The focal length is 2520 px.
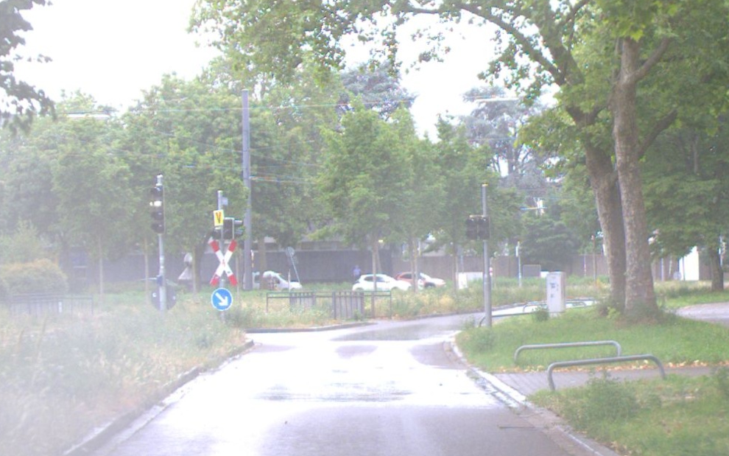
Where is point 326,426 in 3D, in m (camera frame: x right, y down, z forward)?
(-0.38, 1.95, 25.00)

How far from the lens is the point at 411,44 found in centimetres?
5676

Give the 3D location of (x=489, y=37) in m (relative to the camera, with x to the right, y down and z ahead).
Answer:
(2.80, -4.25, 56.78)

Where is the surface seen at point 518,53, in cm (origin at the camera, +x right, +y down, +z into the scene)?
(342, -384, 5612)

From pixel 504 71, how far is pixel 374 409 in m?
28.7

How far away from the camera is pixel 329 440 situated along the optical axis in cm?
2271

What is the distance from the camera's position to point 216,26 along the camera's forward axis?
53.3 meters

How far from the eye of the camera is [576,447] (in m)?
22.0

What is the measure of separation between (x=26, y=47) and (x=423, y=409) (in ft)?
30.3

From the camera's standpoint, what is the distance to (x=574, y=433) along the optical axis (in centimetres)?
2399

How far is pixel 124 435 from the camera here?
22.6 meters

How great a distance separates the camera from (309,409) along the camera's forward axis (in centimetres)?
2736

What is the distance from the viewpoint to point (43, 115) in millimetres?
20626

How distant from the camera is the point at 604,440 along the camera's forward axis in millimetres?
22629
